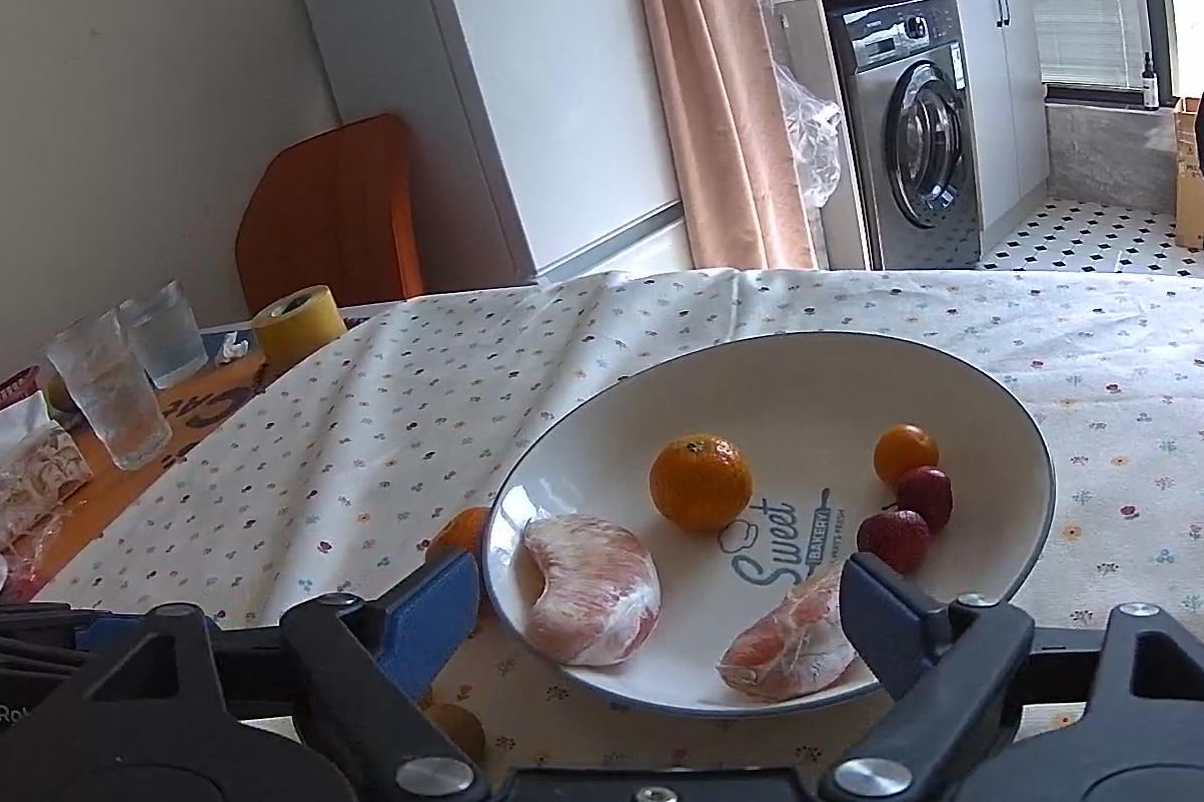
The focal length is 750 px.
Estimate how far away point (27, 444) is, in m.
0.47
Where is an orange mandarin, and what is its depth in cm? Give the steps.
Pixel: (700, 480)
Edges: (665, 519), (735, 445)
Span in the image = √((735 − 665)² + (519 − 445)²) = 102 px
Physical span ≈ 4.0 cm
Depth = focal length × physical span / span in the image = 750 × 4.0 / 102 = 29.4 cm
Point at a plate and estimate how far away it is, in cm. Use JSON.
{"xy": [985, 413], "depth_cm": 26.9}
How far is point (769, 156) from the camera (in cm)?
130.5
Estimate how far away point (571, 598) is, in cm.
21.9
